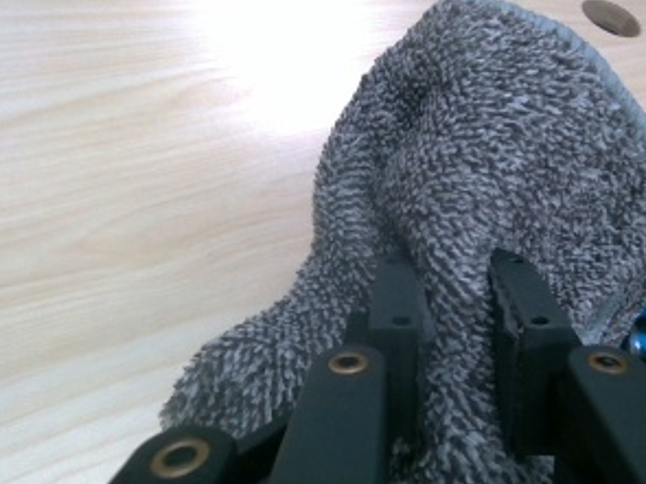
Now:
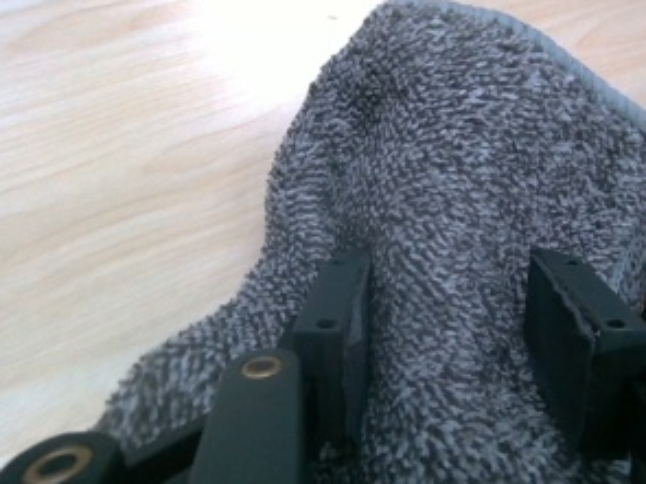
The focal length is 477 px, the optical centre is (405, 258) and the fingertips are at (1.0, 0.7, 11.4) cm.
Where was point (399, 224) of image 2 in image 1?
[424, 220]
